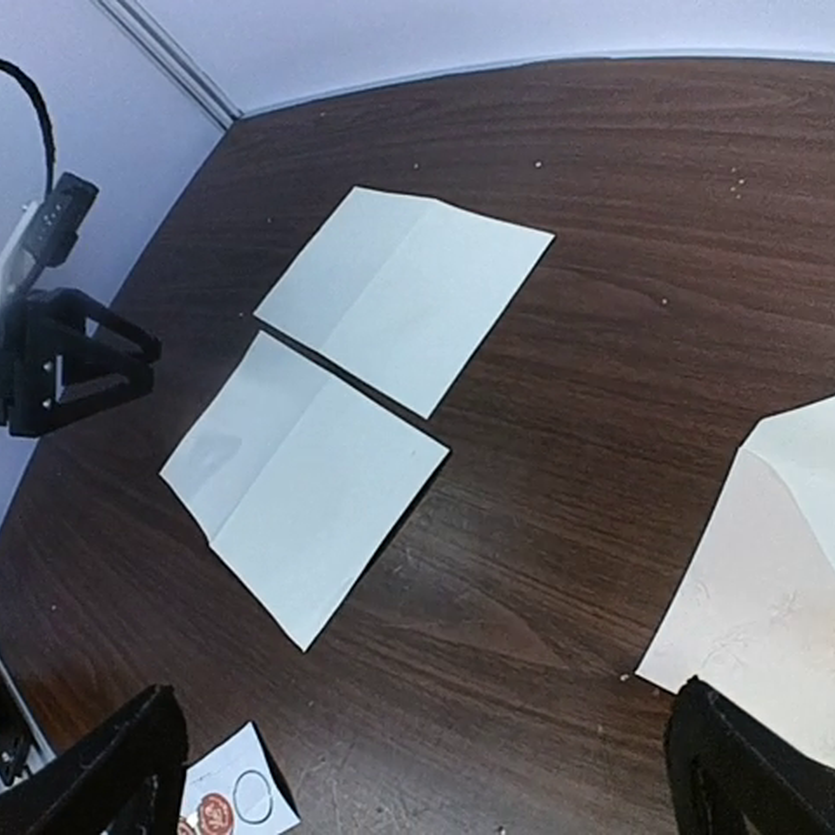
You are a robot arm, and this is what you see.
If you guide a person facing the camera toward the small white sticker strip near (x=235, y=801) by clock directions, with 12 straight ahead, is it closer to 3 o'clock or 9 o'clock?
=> 3 o'clock.
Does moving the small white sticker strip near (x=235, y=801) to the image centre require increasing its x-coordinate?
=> Yes.
